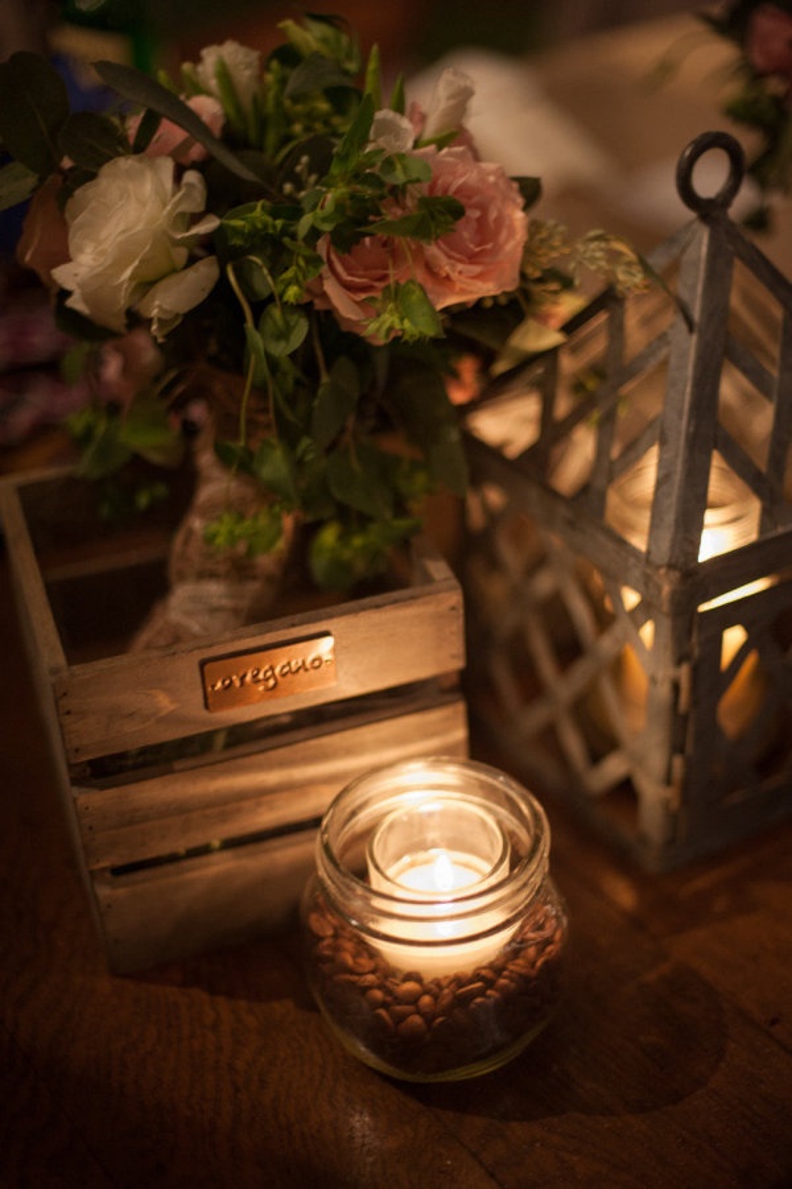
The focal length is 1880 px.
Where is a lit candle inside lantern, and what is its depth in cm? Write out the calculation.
Pixel: (714, 541)
Edges: (654, 459), (730, 734)
Apparent span = √((730 - 654)² + (734 - 459)²) = 285 px
Actual span ≈ 11.9 cm
Depth = focal length · actual span / apparent span = 1880 · 11.9 / 285 = 78.5 cm
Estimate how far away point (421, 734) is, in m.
0.76
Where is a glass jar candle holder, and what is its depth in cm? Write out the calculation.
Pixel: (434, 920)
Edges: (432, 759), (437, 1078)
Apparent span = √((437 - 432)² + (1078 - 759)²) = 319 px
Actual span ≈ 11.7 cm
Depth = focal length · actual span / apparent span = 1880 · 11.7 / 319 = 69.0 cm
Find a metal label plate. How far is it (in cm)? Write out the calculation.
Pixel: (268, 673)
Edges: (203, 689), (334, 656)
Apparent span = √((334 - 203)² + (689 - 656)²) = 135 px
Actual span ≈ 5.2 cm
Depth = focal length · actual span / apparent span = 1880 · 5.2 / 135 = 72.4 cm
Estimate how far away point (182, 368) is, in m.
0.75
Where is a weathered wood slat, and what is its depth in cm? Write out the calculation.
Pixel: (177, 680)
Edges: (62, 719), (458, 620)
Apparent span = √((458 - 62)² + (719 - 620)²) = 408 px
Actual span ≈ 15.6 cm
Depth = focal length · actual span / apparent span = 1880 · 15.6 / 408 = 71.9 cm
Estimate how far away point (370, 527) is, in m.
0.75
